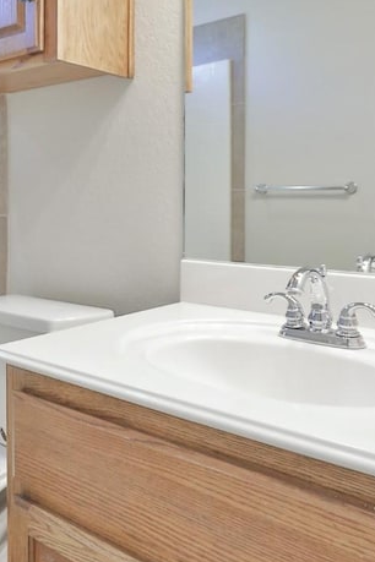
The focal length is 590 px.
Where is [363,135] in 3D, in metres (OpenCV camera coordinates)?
(0.33, -0.28, 1.13)

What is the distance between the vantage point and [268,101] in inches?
48.6

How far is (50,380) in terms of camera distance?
0.94m

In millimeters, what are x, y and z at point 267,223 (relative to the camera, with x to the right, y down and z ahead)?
(168, -127, 1263)

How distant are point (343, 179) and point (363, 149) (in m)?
0.07

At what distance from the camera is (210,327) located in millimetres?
1158

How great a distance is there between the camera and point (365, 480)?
2.10ft

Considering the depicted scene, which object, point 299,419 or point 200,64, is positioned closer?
point 299,419

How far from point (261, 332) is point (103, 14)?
0.82 m

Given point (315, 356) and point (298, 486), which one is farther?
point (315, 356)

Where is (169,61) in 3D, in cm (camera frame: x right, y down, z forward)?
(-4, -53, 136)

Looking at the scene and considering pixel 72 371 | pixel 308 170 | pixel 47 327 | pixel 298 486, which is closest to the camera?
pixel 298 486

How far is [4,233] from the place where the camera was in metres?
1.82

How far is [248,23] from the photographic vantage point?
1237 mm

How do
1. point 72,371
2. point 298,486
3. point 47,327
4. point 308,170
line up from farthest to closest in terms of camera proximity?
1. point 47,327
2. point 308,170
3. point 72,371
4. point 298,486

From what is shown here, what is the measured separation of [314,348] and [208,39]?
732 mm

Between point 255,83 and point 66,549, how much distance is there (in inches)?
37.2

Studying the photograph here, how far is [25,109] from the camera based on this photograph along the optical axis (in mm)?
1680

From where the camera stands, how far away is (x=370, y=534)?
0.64 meters

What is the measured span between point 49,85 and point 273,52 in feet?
2.25

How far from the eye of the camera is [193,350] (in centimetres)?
109

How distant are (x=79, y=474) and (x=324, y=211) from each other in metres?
0.67
